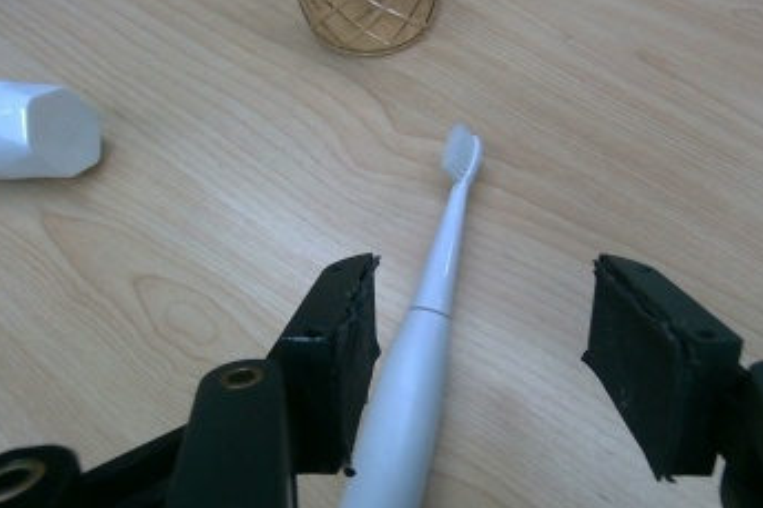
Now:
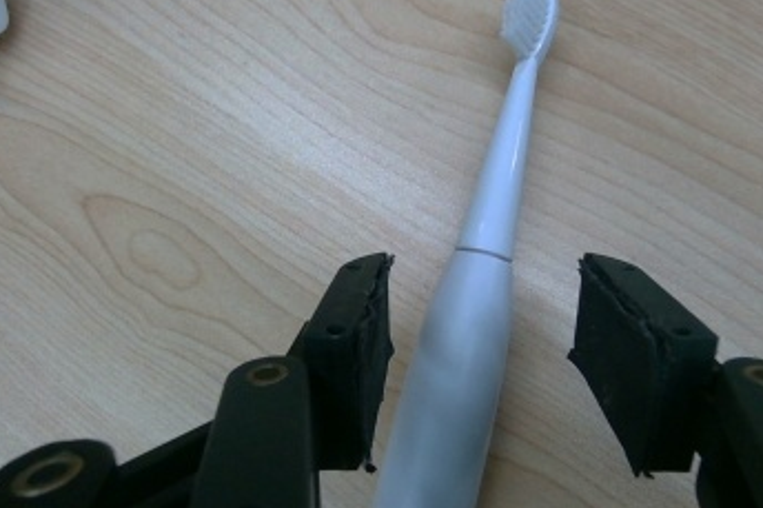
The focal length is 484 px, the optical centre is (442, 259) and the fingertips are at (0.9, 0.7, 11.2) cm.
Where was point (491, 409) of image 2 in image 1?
[432, 433]
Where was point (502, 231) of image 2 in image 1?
[444, 296]
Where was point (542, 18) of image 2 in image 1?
[469, 155]
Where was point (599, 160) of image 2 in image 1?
[517, 250]
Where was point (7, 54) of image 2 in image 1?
[94, 179]
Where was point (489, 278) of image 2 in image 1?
[433, 330]
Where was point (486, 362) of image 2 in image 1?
[429, 395]
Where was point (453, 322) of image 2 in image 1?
[404, 363]
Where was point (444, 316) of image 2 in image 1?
[398, 358]
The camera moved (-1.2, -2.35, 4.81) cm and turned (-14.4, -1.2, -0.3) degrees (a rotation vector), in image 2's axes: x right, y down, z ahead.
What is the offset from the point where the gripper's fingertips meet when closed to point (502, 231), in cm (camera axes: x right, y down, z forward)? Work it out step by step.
Match in image 1: (444, 296)
Lens distortion: small
Without the rotation = (444, 296) rotated by (14.4, 1.2, 0.3) degrees = (454, 173)
Shift in y = 173 - 231 = -58 px
Pixels from centre = 173 - 259 = -86 px
Depth = (focal length * move down - pixels from centre * move ahead) / shift = (484 * (-2.35) - (-86) * 4.81) / (-58) = (-1137.4 - (-413.66)) / (-58) = -723.74 / (-58) = 12.5 cm
Right of the camera = (x - centre x) * depth / focal length = (502 - 442) * 12.5 / 484 = 1.5 cm
Down from the camera = (y - centre y) * depth / focal length = (231 - 259) * 12.5 / 484 = -0.7 cm
From the fingertips = (right, down, depth) - fingertips = (1.5, -0.7, 12.5) - (0.9, 0.7, 11.2) = (0.6, -1.4, 1.3) cm
Between the fingers? no
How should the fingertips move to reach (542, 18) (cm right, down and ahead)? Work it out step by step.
Match in image 1: (469, 155)
Lens distortion: small
Without the rotation = (469, 155) rotated by (14.4, 1.2, 0.3) degrees = (483, 17)
Shift in x = 483 - 542 = -59 px
Pixels from centre = 483 - 442 = 41 px
Depth = (focal length * move right - pixels from centre * move ahead) / shift = (484 * (-1.2) - 41 * 4.81) / (-59) = (-580.8 - 197.21) / (-59) = -778.01 / (-59) = 13.2 cm
Right of the camera = (x - centre x) * depth / focal length = (542 - 442) * 13.2 / 484 = 2.7 cm
Down from the camera = (y - centre y) * depth / focal length = (18 - 259) * 13.2 / 484 = -6.6 cm
From the fingertips = (right, down, depth) - fingertips = (2.7, -6.6, 13.2) - (0.9, 0.7, 11.2) = (1.8, -7.3, 2.0) cm
Between the fingers? no
